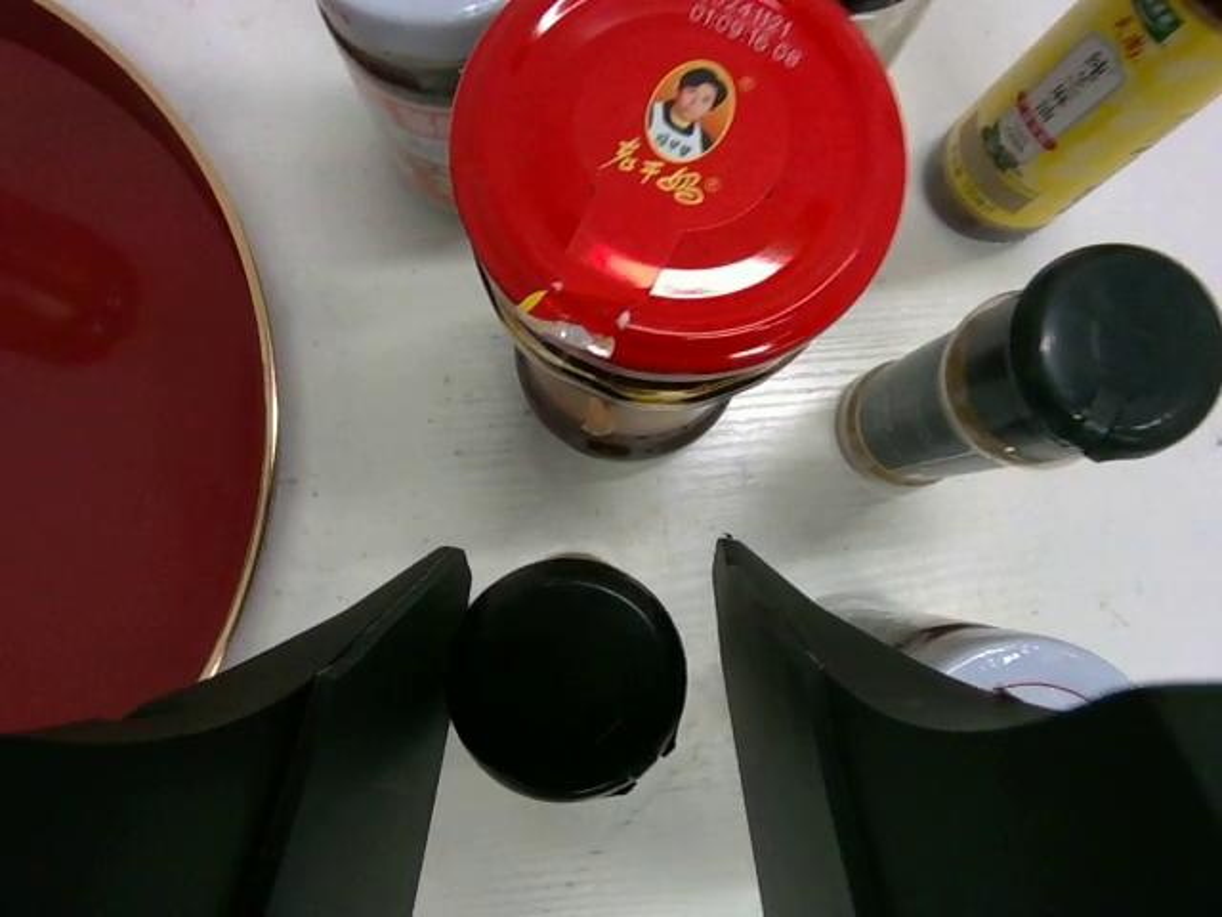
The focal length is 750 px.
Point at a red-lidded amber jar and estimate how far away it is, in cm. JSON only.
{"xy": [678, 172], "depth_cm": 10.4}
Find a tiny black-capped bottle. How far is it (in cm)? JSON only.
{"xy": [568, 673], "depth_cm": 12.3}
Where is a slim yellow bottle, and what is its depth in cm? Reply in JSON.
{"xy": [1070, 98], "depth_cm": 18.2}
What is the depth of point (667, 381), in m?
0.111
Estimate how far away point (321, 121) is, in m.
0.242
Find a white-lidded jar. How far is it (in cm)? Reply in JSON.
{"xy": [993, 660], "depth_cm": 14.1}
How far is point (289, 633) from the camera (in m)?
0.225
